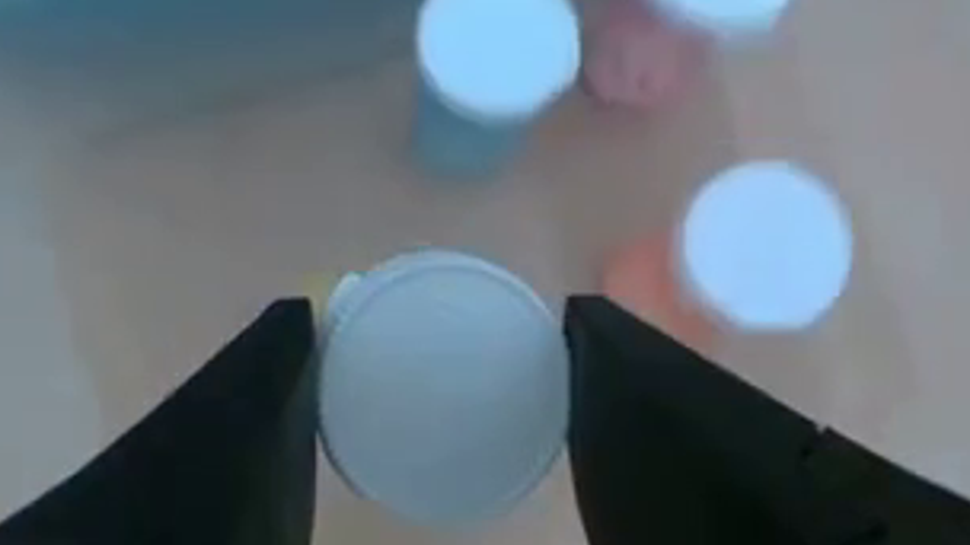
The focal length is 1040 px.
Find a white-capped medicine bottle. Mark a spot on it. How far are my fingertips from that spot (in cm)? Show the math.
Where the fingertips would meet: pixel (433, 335), depth: about 10.9 cm
White-capped medicine bottle: pixel (438, 377), depth: about 10.0 cm
Ahead = object depth - fingertip depth = 10.0 - 10.9 = -0.9 cm
Right of the fingertips: about 0.0 cm
Down from the fingertips: about 0.3 cm
Total distance = sqrt(ahead^2 + right^2 + down^2) = sqrt((-0.9)^2 + 0.0^2 + 0.3^2) = 0.9 cm
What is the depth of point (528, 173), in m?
0.225
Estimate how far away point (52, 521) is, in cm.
6.2
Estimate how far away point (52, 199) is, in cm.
22.5
